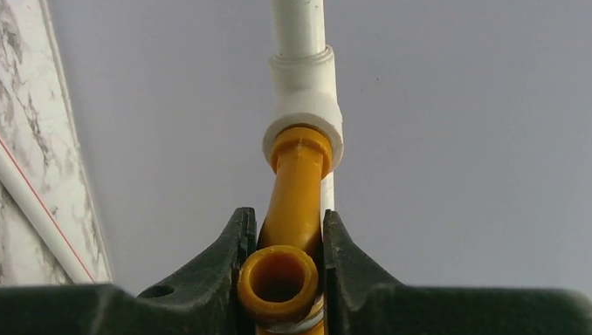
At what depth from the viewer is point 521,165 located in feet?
1.980

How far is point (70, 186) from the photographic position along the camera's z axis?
1.958 ft

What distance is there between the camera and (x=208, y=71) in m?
0.603

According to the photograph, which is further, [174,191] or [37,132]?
[174,191]

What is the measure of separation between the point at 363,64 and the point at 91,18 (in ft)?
1.400

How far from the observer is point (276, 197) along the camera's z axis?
13.7 cm

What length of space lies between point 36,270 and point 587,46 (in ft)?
2.760

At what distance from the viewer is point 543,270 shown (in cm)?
65.4

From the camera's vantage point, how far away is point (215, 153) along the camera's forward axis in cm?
63.7

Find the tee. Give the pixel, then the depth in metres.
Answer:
[304,118], 0.169 metres

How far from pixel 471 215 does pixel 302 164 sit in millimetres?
570

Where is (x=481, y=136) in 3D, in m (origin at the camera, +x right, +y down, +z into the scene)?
(0.297, -0.050, 0.595)

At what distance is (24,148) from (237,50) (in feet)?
1.064

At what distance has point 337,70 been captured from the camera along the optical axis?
586 mm

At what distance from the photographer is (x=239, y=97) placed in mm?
611

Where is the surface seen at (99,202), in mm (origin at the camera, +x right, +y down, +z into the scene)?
(-342, 62, 668)

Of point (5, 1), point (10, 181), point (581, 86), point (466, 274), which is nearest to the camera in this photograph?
point (10, 181)

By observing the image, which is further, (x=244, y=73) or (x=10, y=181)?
(x=244, y=73)

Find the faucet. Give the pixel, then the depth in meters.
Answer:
[292,209], 0.128 meters
